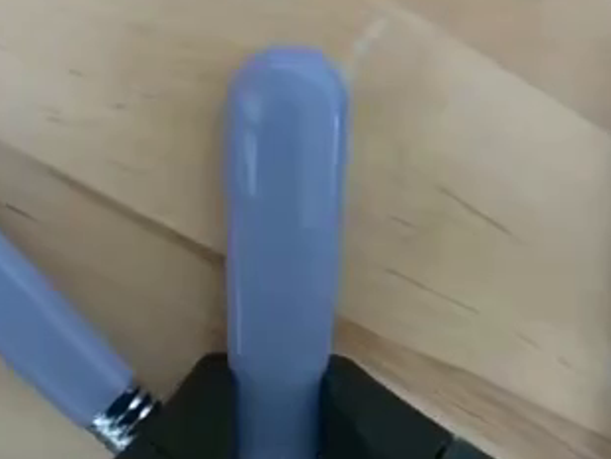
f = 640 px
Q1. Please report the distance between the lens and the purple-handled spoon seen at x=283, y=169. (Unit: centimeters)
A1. Approximately 8.2 cm.

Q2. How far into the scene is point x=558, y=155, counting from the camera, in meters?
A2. Somewhere near 0.099 m.

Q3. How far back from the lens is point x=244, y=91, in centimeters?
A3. About 8.0 cm from the camera.

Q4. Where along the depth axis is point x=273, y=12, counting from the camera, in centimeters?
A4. Estimated at 8.8 cm.

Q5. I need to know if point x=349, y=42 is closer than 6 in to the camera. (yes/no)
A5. Yes.

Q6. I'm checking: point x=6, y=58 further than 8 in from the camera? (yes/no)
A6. No.

